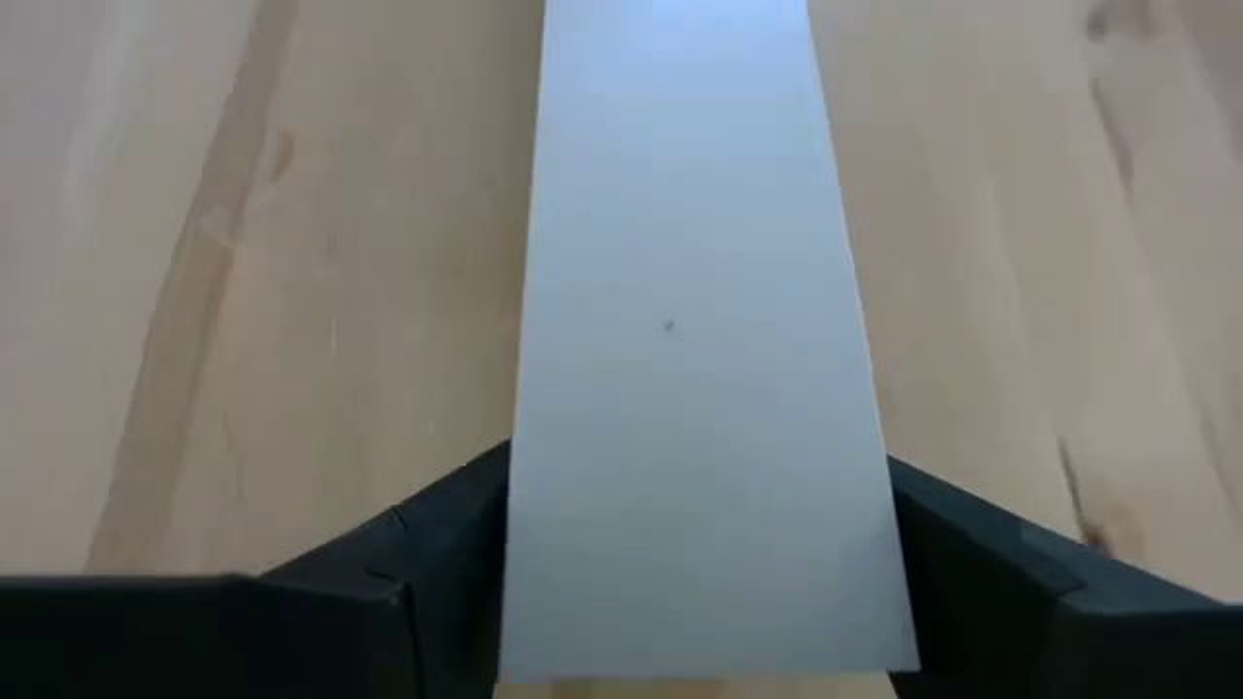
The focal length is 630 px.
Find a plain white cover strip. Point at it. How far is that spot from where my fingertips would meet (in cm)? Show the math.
Where the fingertips would meet: pixel (685, 465), depth ≈ 11.0 cm
Plain white cover strip: pixel (705, 554), depth ≈ 7.6 cm
Forward = object depth - fingertip depth = 7.6 - 11.0 = -3.4 cm
Right of the fingertips ≈ 0.0 cm
Down from the fingertips ≈ 0.5 cm
Straight-line distance = √(forward² + right² + down²) = √((-3.4)² + 0.0² + 0.5²) = 3.4 cm
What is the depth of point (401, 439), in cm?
15.1
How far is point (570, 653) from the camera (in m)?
0.071
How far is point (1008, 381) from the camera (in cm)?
16.9
